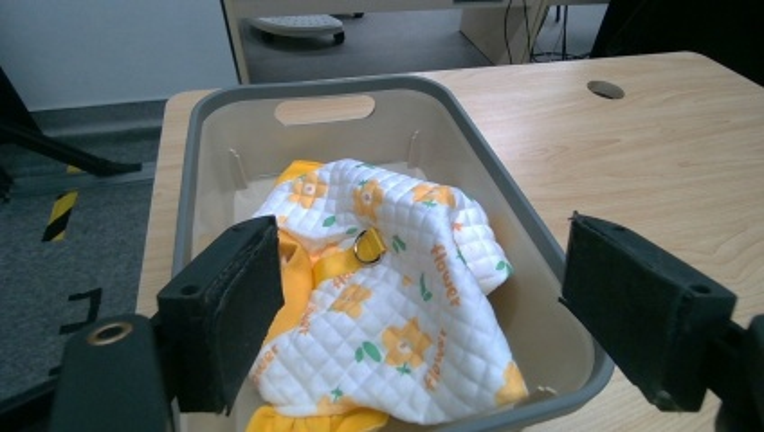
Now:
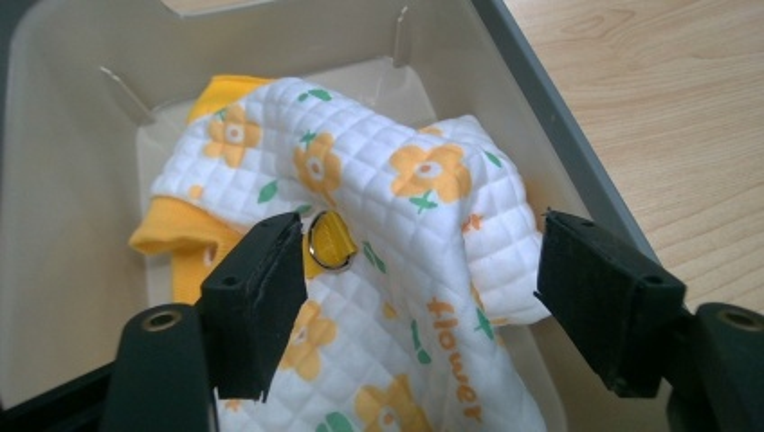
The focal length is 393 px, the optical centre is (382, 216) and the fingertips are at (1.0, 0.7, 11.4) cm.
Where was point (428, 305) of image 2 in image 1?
[431, 250]
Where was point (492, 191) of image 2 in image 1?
[467, 213]
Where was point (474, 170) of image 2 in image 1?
[457, 198]
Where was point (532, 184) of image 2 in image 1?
[493, 219]
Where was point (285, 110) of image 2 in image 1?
[347, 172]
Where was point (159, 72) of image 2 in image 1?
[260, 156]
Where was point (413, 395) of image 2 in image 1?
[420, 328]
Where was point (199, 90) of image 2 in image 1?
[281, 170]
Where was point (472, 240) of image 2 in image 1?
[456, 234]
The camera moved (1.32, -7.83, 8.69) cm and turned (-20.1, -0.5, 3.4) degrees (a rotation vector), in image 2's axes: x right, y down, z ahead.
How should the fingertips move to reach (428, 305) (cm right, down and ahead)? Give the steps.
Same point in image 1: (431, 250)
Lens distortion: small
Corrected for the turn = (431, 250) rotated by (20.1, 0.5, -3.4) degrees = (434, 106)
Shift in y = 106 - 305 = -199 px
Pixels from centre = 106 - 216 = -110 px
Depth = (focal length · move down - pixels from centre · move ahead) / shift = (393 · (-7.83) - (-110) · 8.69) / (-199) = (-3077.19 - (-955.9)) / (-199) = -2121.29 / (-199) = 10.7 cm
Right of the camera = (x - centre x) · depth / focal length = (428 - 382) · 10.7 / 393 = 1.3 cm
Down from the camera = (y - centre y) · depth / focal length = (305 - 216) · 10.7 / 393 = 2.4 cm
From the fingertips = (right, down, depth) - fingertips = (1.3, 2.4, 10.7) - (1.0, 0.7, 11.4) = (0.3, 1.7, -0.7) cm
Would the fingertips close on that exact spot? maybe
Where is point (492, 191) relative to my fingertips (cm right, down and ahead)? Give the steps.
Same point in image 1: (467, 213)
Lens distortion: small
Corrected for the turn = (467, 213) rotated by (20.1, 0.5, -3.4) degrees = (472, 63)
Shift in y = 63 - 191 = -128 px
Pixels from centre = 63 - 216 = -153 px
Depth = (focal length · move down - pixels from centre · move ahead) / shift = (393 · (-7.83) - (-153) · 8.69) / (-128) = (-3077.19 - (-1329.57)) / (-128) = -1747.62 / (-128) = 13.7 cm
Right of the camera = (x - centre x) · depth / focal length = (492 - 382) · 13.7 / 393 = 3.8 cm
Down from the camera = (y - centre y) · depth / focal length = (191 - 216) · 13.7 / 393 = -0.9 cm
From the fingertips = (right, down, depth) - fingertips = (3.8, -0.9, 13.7) - (1.0, 0.7, 11.4) = (2.8, -1.6, 2.3) cm
Would the fingertips close on that exact spot? no
